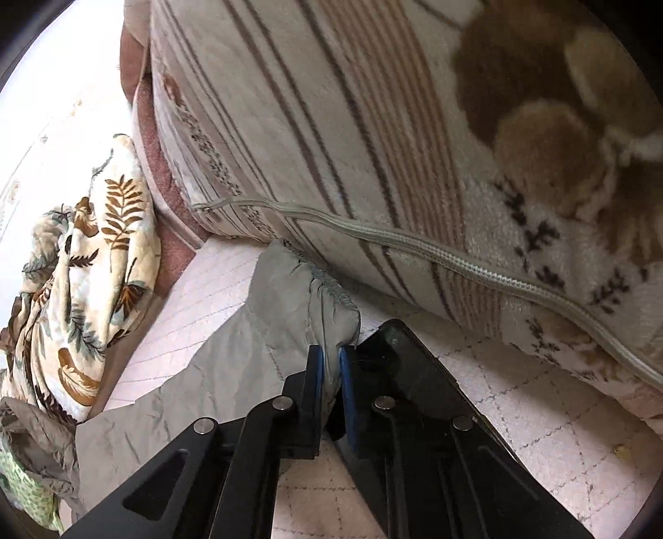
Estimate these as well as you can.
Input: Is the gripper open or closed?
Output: Nearly closed
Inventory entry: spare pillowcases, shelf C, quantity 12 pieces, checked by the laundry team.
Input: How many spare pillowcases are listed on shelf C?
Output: 12 pieces
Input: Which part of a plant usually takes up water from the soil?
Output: The roots
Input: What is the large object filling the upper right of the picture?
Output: A beige striped cushion with a zip
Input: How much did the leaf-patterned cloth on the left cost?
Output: Can't tell from the photo.
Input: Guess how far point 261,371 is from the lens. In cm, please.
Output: about 17.2 cm
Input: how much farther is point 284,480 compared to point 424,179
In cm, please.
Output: about 6.5 cm
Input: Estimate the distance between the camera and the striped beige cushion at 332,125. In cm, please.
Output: about 7.4 cm
